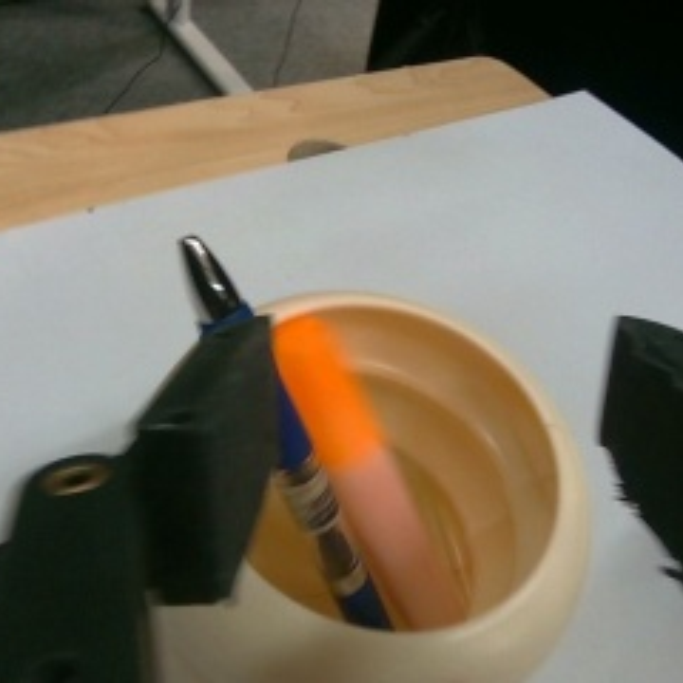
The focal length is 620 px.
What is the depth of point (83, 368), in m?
0.235
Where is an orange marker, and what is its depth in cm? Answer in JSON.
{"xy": [328, 394], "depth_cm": 15.0}
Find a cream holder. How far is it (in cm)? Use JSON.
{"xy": [482, 445], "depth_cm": 16.5}
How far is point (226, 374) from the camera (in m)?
0.083
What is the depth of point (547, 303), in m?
0.326
